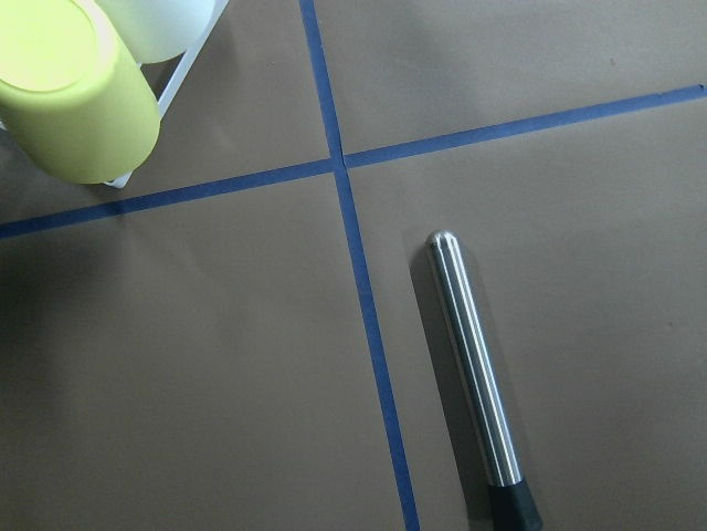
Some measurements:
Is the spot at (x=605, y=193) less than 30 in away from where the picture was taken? Yes.
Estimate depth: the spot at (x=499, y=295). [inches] About 14.2 in.
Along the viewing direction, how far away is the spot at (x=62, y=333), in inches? About 13.9 in.
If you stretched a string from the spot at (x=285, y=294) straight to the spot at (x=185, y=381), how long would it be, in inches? About 3.6 in.
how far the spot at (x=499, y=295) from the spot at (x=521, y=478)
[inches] About 4.8 in.
